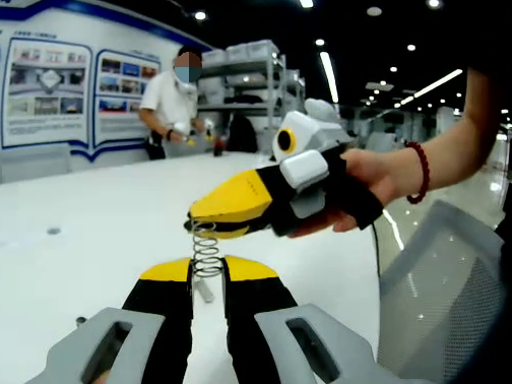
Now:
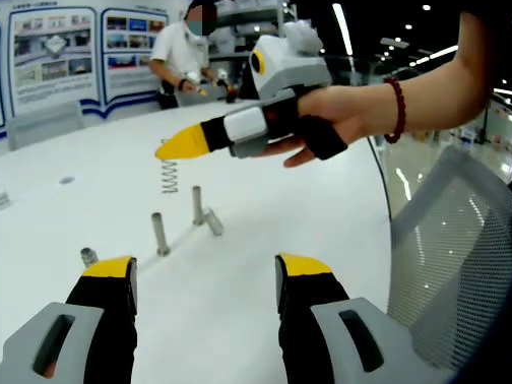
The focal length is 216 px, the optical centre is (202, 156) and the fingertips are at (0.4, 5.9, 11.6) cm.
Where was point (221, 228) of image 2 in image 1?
[212, 296]
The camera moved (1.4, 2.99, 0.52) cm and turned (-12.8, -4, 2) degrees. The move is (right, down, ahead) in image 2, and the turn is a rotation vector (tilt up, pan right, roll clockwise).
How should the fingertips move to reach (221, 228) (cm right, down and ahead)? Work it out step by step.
Same point in image 1: (212, 296)
Lens distortion: too large to triangulate
Depth ≈ 27.6 cm
Right of the camera ≈ 2.6 cm
Down from the camera ≈ 9.6 cm
From the fingertips = (right, down, depth) - fingertips = (2.6, 9.6, 27.6) - (0.4, 5.9, 11.6) = (2.2, 3.7, 16.0) cm
If I closed now, would that point be between the fingertips? no
